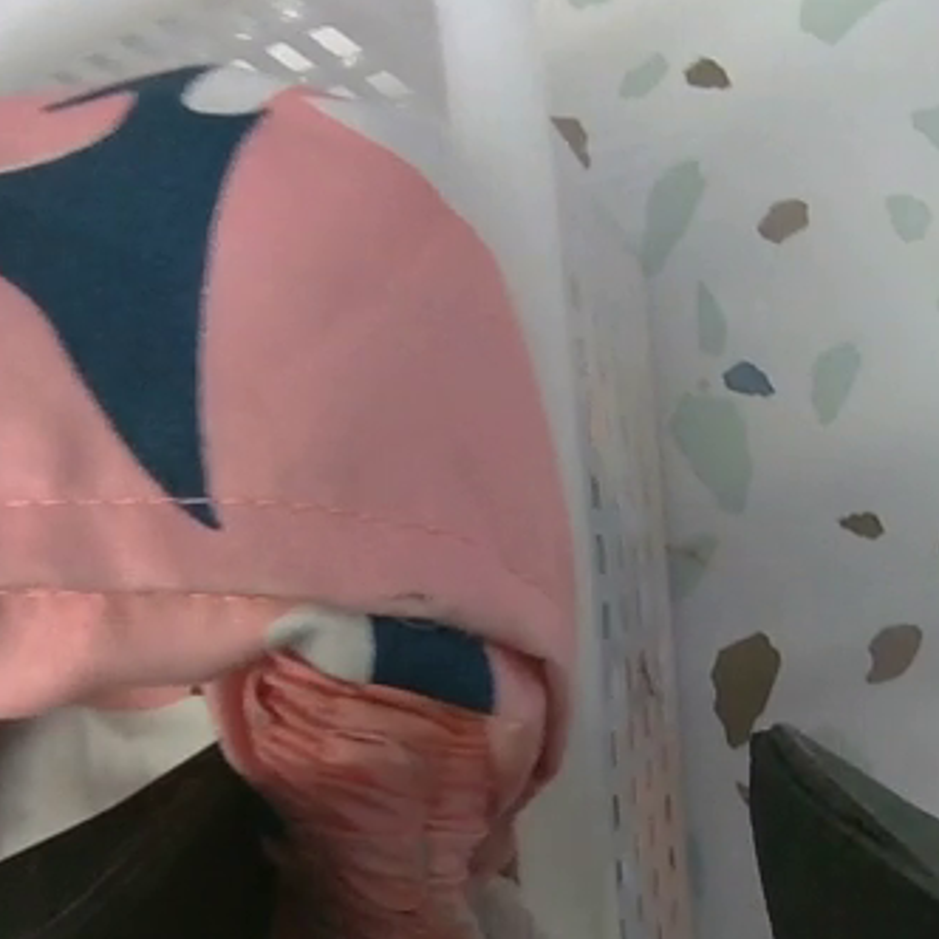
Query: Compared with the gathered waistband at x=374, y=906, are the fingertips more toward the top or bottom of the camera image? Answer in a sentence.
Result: The fingertips are nearer the top of the camera image than the gathered waistband at x=374, y=906.
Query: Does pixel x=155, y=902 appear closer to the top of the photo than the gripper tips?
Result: No.
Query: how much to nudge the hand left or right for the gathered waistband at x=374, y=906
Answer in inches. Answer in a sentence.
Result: For the fingers to line up with the gathered waistband at x=374, y=906, the hand should shift 0.6 inches left.
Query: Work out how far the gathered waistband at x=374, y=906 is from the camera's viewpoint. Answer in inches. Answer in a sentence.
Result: The range from the camera to the gathered waistband at x=374, y=906 is 4.6 inches.
